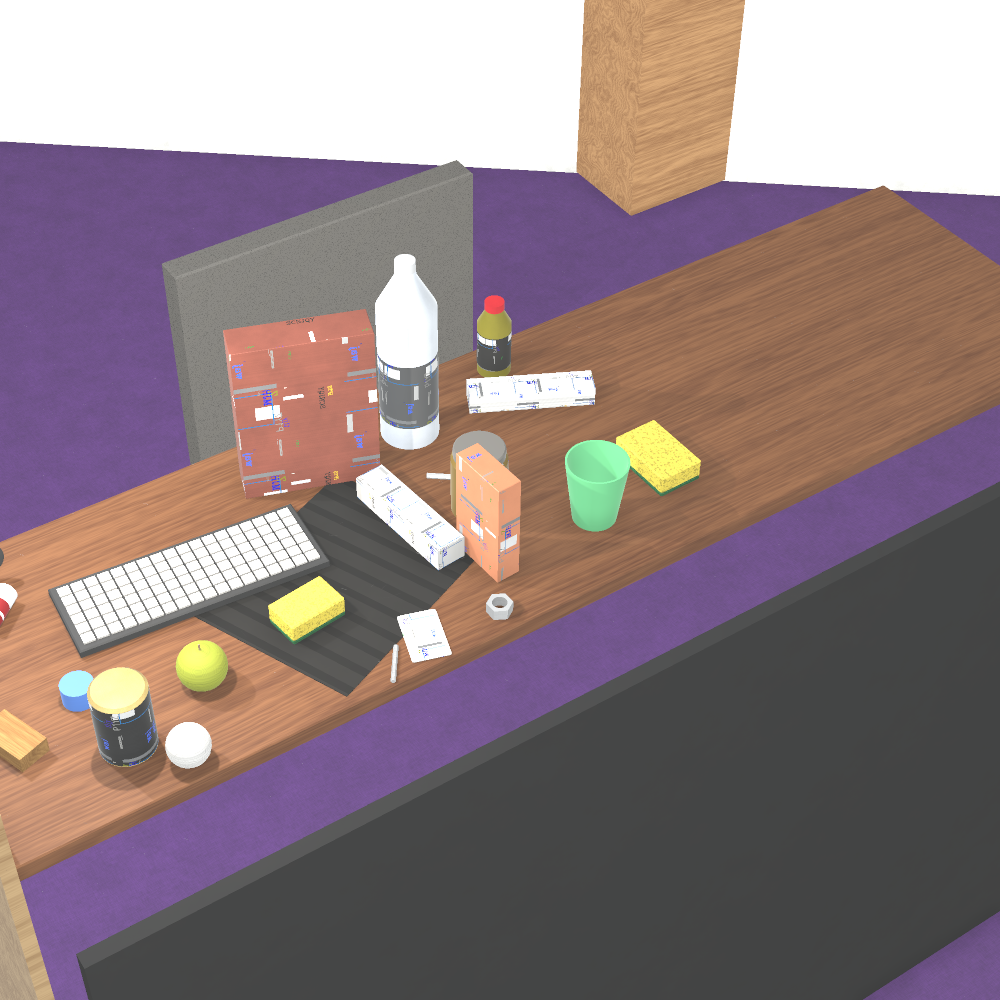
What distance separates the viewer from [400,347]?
8.347 feet

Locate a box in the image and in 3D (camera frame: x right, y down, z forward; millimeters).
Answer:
(410, 517), at (-124, 24, 2513)

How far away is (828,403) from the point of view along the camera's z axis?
9.065 ft

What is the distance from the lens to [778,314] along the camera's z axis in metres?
2.924

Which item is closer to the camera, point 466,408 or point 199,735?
point 199,735

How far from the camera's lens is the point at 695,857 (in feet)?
7.799

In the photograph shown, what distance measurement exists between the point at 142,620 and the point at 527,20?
8.734 ft

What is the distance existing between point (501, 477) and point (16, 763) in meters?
0.712

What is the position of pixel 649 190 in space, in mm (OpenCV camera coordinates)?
(392, -811, 4734)

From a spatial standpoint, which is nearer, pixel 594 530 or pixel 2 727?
pixel 2 727

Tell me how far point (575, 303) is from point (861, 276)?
1539mm

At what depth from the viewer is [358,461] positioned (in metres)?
2.601

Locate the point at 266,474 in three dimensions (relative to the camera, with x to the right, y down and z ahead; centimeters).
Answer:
(-33.2, -3.6, 257.2)

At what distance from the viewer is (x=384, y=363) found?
2580 millimetres

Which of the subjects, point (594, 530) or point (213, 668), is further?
point (594, 530)

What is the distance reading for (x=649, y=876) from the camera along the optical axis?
2.334 m

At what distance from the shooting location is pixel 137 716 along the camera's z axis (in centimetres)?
218.5

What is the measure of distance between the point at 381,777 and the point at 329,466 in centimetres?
99.2

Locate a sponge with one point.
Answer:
[659,458]
